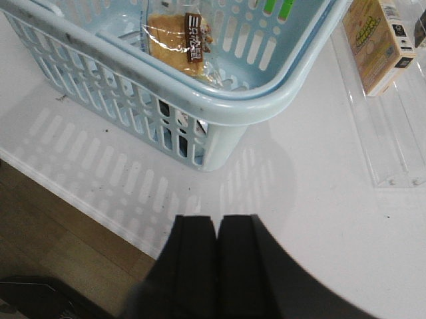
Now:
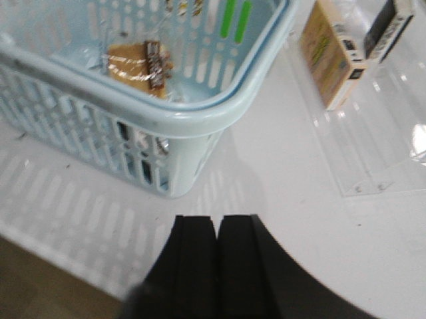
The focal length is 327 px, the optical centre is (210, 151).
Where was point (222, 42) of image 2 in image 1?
[265, 18]
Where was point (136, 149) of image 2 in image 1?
[175, 126]
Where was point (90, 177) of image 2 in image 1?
[127, 143]
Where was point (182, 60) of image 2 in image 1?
[224, 33]
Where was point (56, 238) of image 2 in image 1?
[94, 198]
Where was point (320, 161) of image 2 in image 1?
[352, 148]
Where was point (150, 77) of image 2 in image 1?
[188, 50]
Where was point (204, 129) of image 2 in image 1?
[246, 119]
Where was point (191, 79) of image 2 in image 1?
[229, 53]
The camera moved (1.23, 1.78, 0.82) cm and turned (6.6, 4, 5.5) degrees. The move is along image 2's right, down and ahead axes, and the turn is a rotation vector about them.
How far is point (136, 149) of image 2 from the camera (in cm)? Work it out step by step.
Same point in image 1: (175, 126)
Lens distortion: small
Corrected for the turn = (175, 126) rotated by (-6.6, -4, -5.5) degrees = (151, 168)
Disparity in y = 168 − 149 = 19 px
Pixels from centre = 168 − 151 = 17 px
Depth = (focal length × move down − pixels from centre × move ahead) ÷ disparity = (327 × 1.78 − 17 × 0.82) ÷ 19 = (582.06 − 13.94) ÷ 19 = 568.12 ÷ 19 = 29.9 cm
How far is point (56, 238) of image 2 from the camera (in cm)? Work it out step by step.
Same point in image 1: (94, 198)
Lens distortion: small
Corrected for the turn = (94, 198) rotated by (-6.6, -4, -5.5) degrees = (71, 252)
Disparity in x = 71 − 56 = 15 px
Pixels from centre = 71 − 210 = -139 px
Depth = (focal length × move right − pixels from centre × move ahead) ÷ disparity = (327 × 1.23 − (-139) × 0.82) ÷ 15 = (402.21 − (-113.98)) ÷ 15 = 516.19 ÷ 15 = 34.4 cm
